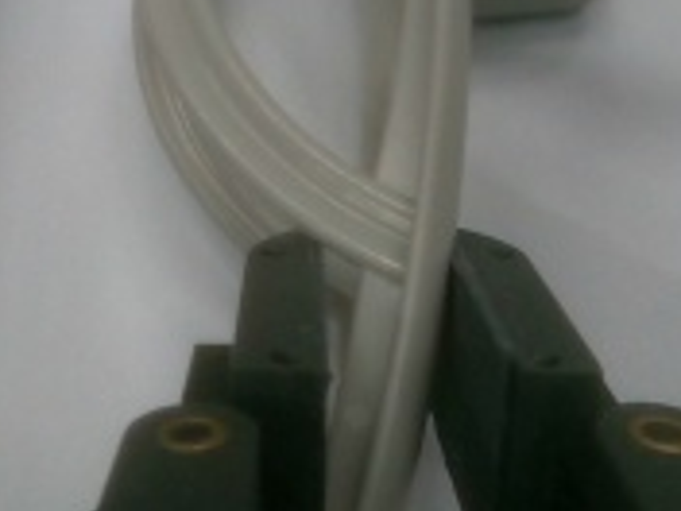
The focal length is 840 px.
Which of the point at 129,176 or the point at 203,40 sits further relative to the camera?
the point at 129,176

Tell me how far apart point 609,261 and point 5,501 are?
3.95 inches

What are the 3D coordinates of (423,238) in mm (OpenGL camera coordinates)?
(9, 2, -96)

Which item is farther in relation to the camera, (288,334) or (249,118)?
(249,118)

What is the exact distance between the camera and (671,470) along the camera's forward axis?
0.067 meters

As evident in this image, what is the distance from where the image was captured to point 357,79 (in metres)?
0.138

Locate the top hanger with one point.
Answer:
[412, 164]

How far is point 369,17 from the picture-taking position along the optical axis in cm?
13.9

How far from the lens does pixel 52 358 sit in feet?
0.444

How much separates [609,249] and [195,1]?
0.073m

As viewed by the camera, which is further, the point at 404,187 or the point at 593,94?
the point at 593,94

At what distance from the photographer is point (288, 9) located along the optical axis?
0.498ft

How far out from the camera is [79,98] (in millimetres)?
151

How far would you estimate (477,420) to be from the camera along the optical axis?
82 mm

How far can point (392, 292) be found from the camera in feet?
0.317

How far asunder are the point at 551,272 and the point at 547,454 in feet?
0.193

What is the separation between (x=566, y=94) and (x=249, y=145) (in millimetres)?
60

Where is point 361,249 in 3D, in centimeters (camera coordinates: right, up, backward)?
(0.2, 0.1, -9.8)
